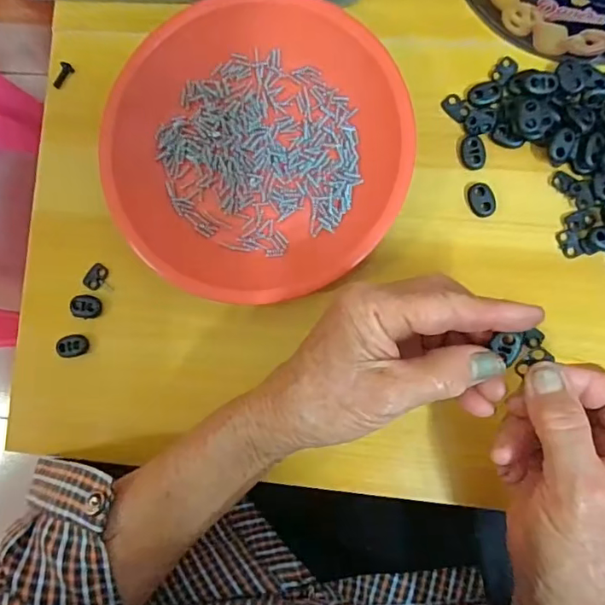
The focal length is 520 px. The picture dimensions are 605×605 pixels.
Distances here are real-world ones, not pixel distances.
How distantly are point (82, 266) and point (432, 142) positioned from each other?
24.8 centimetres

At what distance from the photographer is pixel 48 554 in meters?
0.279

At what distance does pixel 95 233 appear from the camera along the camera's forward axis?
0.352m

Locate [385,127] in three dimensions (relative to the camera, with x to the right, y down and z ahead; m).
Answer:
(0.052, -0.109, 0.324)

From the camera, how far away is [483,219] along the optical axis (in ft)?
1.098

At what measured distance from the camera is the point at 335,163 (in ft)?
1.115

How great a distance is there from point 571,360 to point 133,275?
29.0 cm

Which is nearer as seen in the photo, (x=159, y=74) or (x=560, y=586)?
(x=560, y=586)

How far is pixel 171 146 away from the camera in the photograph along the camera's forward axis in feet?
1.140

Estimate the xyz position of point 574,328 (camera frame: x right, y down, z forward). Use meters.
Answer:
(0.172, 0.016, 0.331)

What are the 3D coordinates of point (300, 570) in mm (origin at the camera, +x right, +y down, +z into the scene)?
(-1, 189, 365)

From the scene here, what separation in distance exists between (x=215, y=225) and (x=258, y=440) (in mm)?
152

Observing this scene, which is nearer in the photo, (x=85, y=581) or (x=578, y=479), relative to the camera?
(x=578, y=479)

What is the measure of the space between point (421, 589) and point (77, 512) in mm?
249

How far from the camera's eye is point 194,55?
0.345 m

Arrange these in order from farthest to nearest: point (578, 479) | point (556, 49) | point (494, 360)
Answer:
point (556, 49) > point (494, 360) > point (578, 479)

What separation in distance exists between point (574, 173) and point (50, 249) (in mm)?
346

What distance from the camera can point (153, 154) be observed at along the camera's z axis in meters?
0.347

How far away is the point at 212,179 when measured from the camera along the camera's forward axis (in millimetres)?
346

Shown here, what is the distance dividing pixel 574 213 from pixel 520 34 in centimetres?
11.7

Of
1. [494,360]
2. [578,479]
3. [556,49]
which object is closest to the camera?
[578,479]

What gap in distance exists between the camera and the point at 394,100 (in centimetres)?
31.9

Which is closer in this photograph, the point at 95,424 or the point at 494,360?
the point at 494,360
